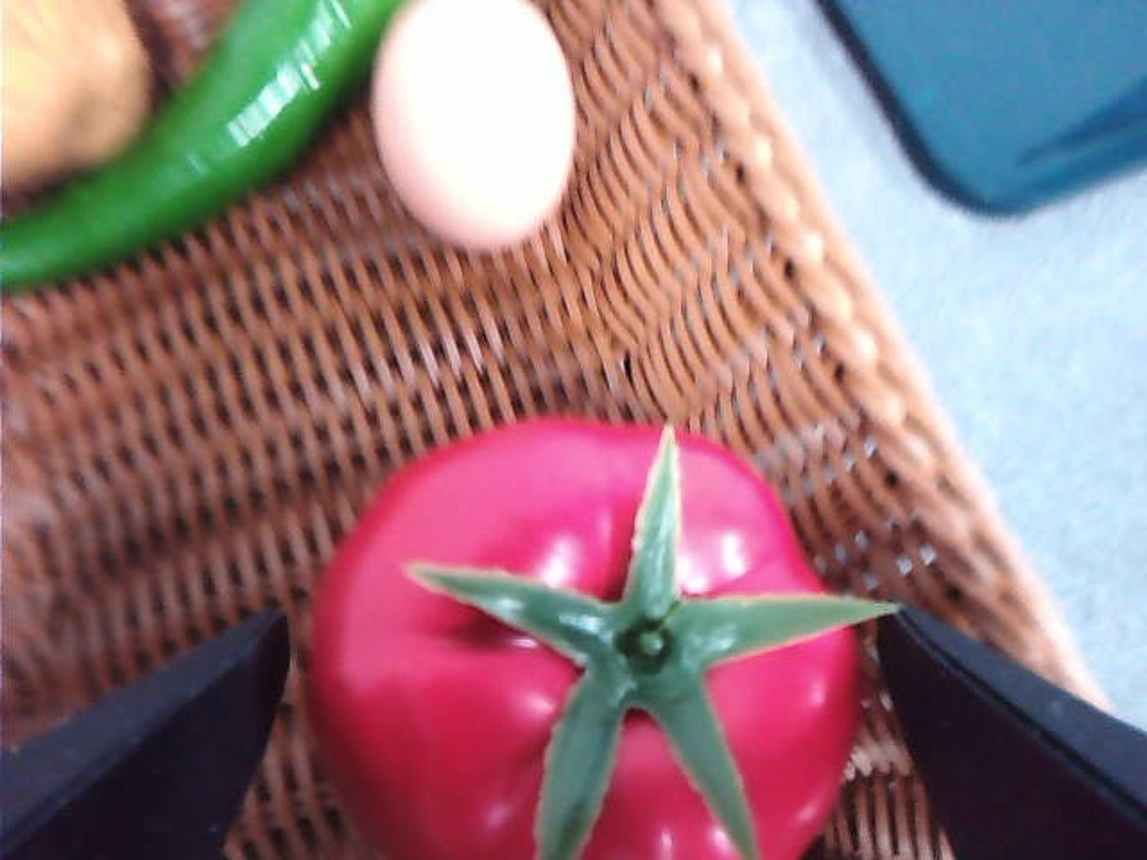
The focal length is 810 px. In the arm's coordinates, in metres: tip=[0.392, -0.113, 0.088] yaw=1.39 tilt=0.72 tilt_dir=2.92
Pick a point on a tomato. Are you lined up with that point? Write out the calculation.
Tomato: pixel (583, 654)
Going straight down, the gripper lands at: (593, 626)
Offset right in the image ≈ -0.002 m
Offset up in the image ≈ -0.005 m
Image right, in the arm's axes = (cos(yaw), sin(yaw)) = (cos(1.39), sin(1.39)) = (0.180, 0.984)
Image up, in the arm's axes = (-sin(yaw), cos(yaw)) = (-0.984, 0.180)
Move = offset right × image right + offset up × image up = -0.002 × (0.180, 0.984) + (-0.005) × (-0.984, 0.180) = (0.005, -0.003) m
Goal = tip + move = (0.392, -0.113) + (0.005, -0.003) = (0.397, -0.116) m
Length of the move = √(0.005² + (-0.003)²) = 0.006 m
Lined up (within 0.02 m)? 0.006 < 0.02, so yes
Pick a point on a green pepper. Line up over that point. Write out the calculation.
Green pepper: pixel (196, 128)
Going straight down, the gripper lands at: (593, 626)
Offset right in the image ≈ -0.084 m
Offset up in the image ≈ 0.108 m
Image right, in the arm's axes = (cos(yaw), sin(yaw)) = (cos(1.39), sin(1.39)) = (0.180, 0.984)
Image up, in the arm's axes = (-sin(yaw), cos(yaw)) = (-0.984, 0.180)
Move = offset right × image right + offset up × image up = -0.084 × (0.180, 0.984) + 0.108 × (-0.984, 0.180) = (-0.121, -0.063) m
Goal = tip + move = (0.392, -0.113) + (-0.121, -0.063) = (0.271, -0.176) m
Length of the move = √((-0.121)² + (-0.063)²) = 0.136 m
Lined up before the move (within 0.02 m)? 0.136 ≥ 0.02, so no
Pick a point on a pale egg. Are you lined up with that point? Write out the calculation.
Pale egg: pixel (472, 111)
Going straight down, the gripper lands at: (593, 626)
Offset right in the image ≈ -0.023 m
Offset up in the image ≈ 0.103 m
Image right, in the arm's axes = (cos(yaw), sin(yaw)) = (cos(1.39), sin(1.39)) = (0.180, 0.984)
Image up, in the arm's axes = (-sin(yaw), cos(yaw)) = (-0.984, 0.180)
Move = offset right × image right + offset up × image up = -0.023 × (0.180, 0.984) + 0.103 × (-0.984, 0.180) = (-0.105, -0.004) m
Goal = tip + move = (0.392, -0.113) + (-0.105, -0.004) = (0.287, -0.117) m
Length of the move = √((-0.105)² + (-0.004)²) = 0.105 m
Lined up (within 0.02 m)? 0.105 ≥ 0.02, so no
